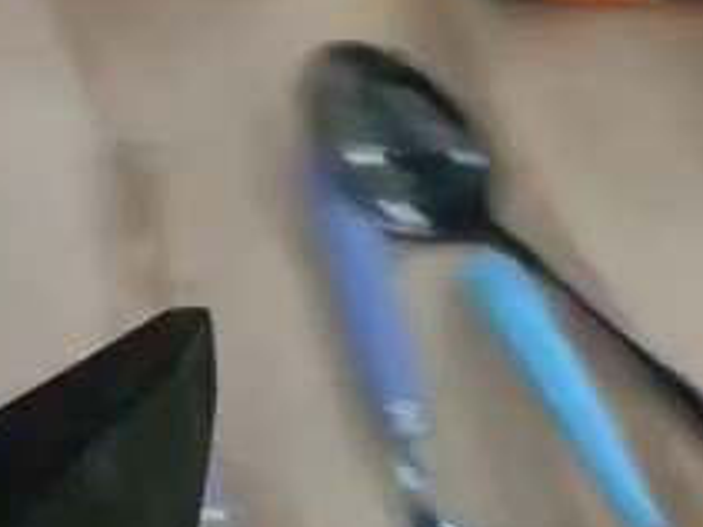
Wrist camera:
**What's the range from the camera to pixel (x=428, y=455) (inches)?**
12

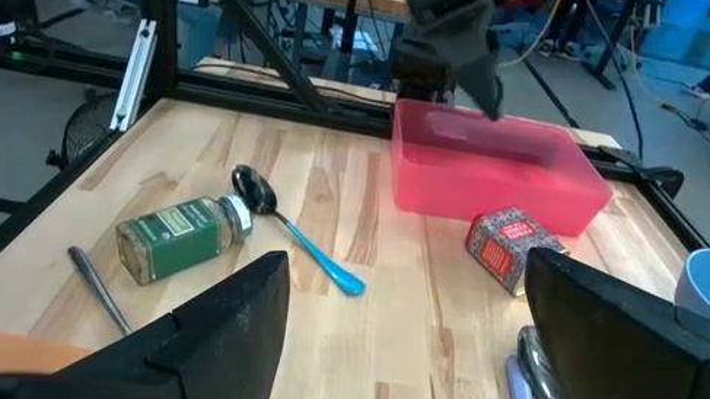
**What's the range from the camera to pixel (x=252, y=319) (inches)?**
3

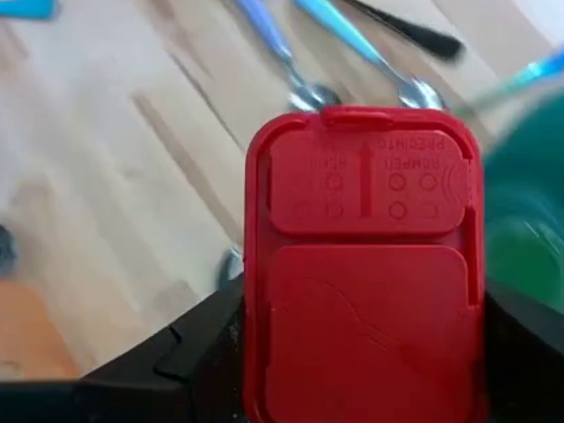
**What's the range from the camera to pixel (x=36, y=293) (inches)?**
13

